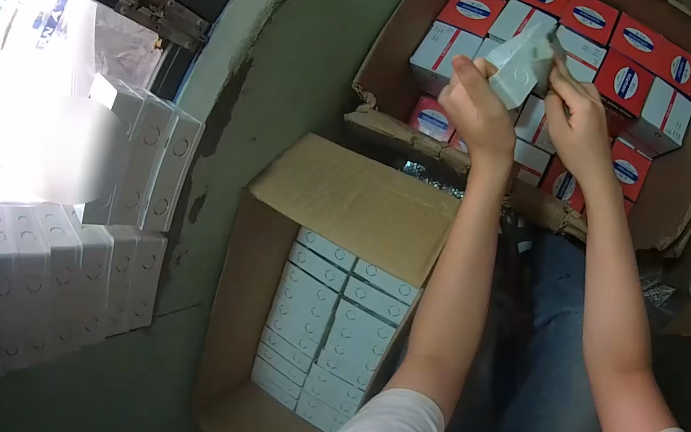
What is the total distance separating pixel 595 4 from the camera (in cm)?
50.1

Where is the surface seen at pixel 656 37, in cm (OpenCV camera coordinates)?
(65.1, -41.7, 43.9)

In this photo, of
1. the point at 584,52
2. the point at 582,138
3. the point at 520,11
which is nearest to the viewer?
the point at 582,138

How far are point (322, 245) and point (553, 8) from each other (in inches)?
28.02

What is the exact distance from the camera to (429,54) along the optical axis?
642 millimetres

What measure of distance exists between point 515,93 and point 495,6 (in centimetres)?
48.2

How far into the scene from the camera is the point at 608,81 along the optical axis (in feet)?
1.639

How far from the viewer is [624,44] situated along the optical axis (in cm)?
47.7

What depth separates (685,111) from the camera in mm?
421

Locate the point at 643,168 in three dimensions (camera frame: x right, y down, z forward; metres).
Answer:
(0.709, -0.123, 0.589)

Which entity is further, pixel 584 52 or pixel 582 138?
pixel 584 52

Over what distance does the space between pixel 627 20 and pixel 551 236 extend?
0.548 m

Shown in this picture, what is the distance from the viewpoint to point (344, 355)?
637 millimetres

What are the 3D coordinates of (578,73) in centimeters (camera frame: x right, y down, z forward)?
(45.3, -30.0, 52.9)

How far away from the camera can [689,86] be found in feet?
1.336

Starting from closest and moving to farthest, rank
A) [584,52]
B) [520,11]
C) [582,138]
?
[582,138] < [584,52] < [520,11]

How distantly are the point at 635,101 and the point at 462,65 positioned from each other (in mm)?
535

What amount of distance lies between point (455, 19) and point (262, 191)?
0.540 metres

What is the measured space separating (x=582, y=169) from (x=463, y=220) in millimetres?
134

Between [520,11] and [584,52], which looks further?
[520,11]

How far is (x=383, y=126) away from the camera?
0.547 meters

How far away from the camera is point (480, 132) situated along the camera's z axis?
0.930 feet
